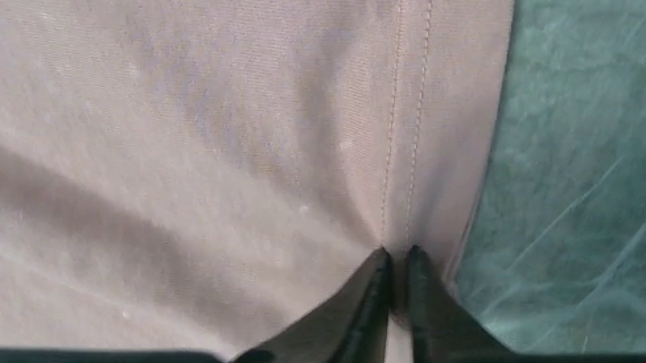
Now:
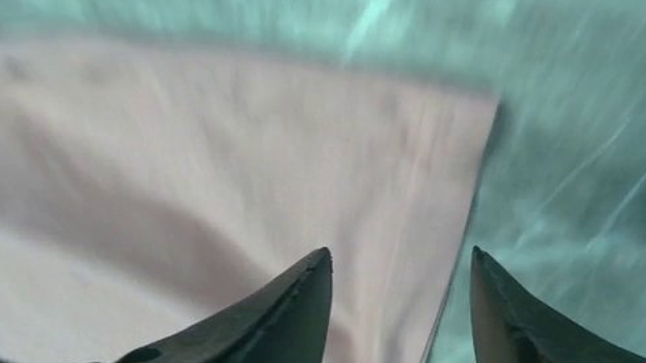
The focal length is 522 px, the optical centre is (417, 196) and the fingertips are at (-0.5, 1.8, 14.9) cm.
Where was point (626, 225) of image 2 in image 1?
[628, 278]
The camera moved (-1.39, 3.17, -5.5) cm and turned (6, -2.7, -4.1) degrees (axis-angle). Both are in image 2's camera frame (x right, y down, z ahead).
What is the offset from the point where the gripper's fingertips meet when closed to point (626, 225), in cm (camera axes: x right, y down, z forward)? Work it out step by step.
In image 1: (628, 278)
Lens distortion: small
Corrected for the turn = (628, 278) rotated by (-6, 2.7, 4.1) degrees = (654, 354)
Parallax in y = 354 - 225 = 129 px
Pixels from centre = 354 - 196 = 158 px
Depth = (focal length · move down - pixels from centre · move ahead) / parallax = (522 · 3.17 - 158 · (-5.5)) / 129 = (1654.74 - (-869)) / 129 = 2523.74 / 129 = 19.6 cm
Right of the camera = (x - centre x) · depth / focal length = (626 - 417) · 19.6 / 522 = 7.8 cm
Down from the camera = (y - centre y) · depth / focal length = (225 - 196) · 19.6 / 522 = 1.1 cm
From the fingertips = (right, down, depth) - fingertips = (7.8, 1.1, 19.6) - (-0.5, 1.8, 14.9) = (8.3, -0.7, 4.7) cm
Between the fingers? no
